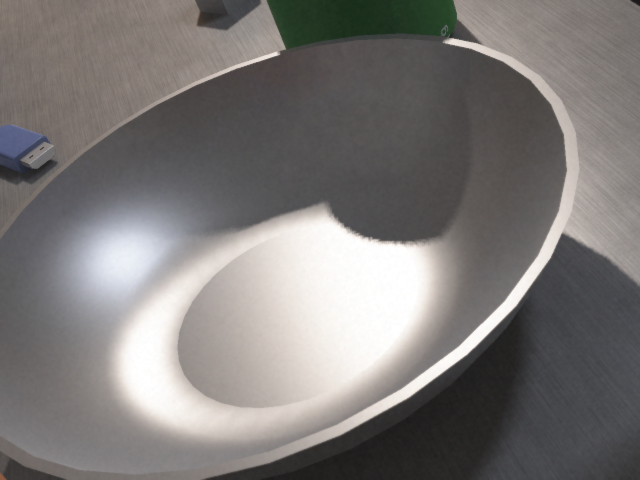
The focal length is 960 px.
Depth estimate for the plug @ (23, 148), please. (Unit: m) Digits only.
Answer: 0.428
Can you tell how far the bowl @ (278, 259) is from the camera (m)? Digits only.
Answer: 0.314
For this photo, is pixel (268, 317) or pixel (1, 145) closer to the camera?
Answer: pixel (268, 317)
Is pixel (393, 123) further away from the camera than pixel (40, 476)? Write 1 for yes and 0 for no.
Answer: 1
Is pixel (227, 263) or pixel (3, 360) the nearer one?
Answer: pixel (3, 360)
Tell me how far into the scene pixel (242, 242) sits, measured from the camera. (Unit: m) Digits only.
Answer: 0.327
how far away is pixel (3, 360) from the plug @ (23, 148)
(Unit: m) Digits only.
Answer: 0.176
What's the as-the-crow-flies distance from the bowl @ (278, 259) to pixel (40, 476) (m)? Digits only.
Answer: 0.098
